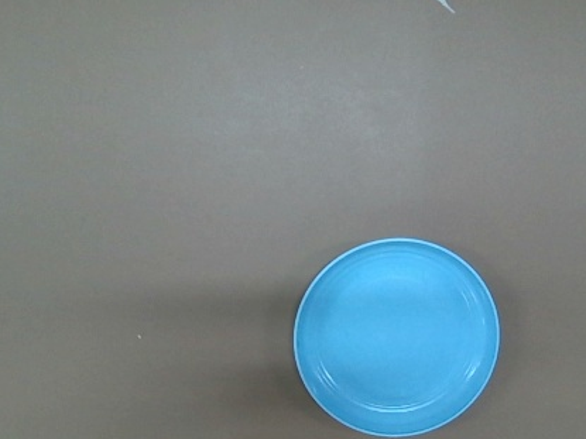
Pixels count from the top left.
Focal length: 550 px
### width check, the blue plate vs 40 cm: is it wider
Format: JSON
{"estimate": false}

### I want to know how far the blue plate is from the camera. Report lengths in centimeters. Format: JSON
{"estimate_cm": 53.8}

